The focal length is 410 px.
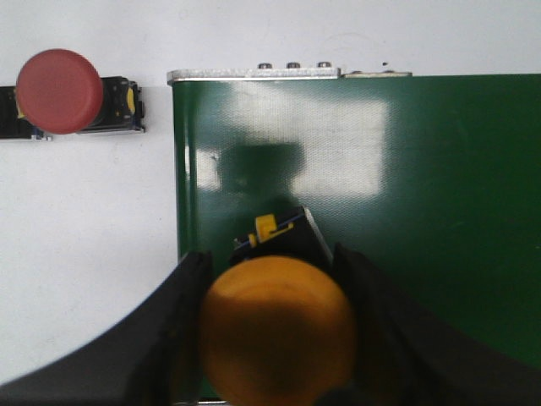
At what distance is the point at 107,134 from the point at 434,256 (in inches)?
7.74

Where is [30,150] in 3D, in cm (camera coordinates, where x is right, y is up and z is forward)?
(-15.2, 2.1, 26.3)

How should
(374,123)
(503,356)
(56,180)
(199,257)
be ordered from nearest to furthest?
(503,356)
(199,257)
(374,123)
(56,180)

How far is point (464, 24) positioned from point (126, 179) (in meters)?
0.233

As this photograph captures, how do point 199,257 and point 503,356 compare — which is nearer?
point 503,356

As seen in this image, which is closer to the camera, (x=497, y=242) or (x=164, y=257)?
(x=497, y=242)

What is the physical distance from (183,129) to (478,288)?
156mm

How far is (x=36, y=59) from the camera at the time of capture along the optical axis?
18.6 centimetres

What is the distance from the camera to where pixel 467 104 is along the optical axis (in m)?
0.192

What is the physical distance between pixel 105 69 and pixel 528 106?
0.236 meters

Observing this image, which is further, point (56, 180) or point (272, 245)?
point (56, 180)

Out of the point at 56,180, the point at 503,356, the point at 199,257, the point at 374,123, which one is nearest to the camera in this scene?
the point at 503,356

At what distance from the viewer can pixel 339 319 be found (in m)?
0.101

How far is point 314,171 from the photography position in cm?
19.4

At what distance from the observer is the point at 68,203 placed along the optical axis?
264 mm

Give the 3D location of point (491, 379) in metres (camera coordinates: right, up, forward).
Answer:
(0.034, -0.030, 0.064)

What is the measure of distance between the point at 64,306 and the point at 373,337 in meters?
0.237

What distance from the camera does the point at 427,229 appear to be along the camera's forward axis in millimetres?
195

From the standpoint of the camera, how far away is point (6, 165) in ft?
0.863

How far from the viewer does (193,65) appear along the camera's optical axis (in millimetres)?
262

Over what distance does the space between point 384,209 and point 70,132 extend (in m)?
0.149

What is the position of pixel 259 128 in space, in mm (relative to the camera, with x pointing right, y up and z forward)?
(-6, 26, 193)

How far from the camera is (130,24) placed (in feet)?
0.857
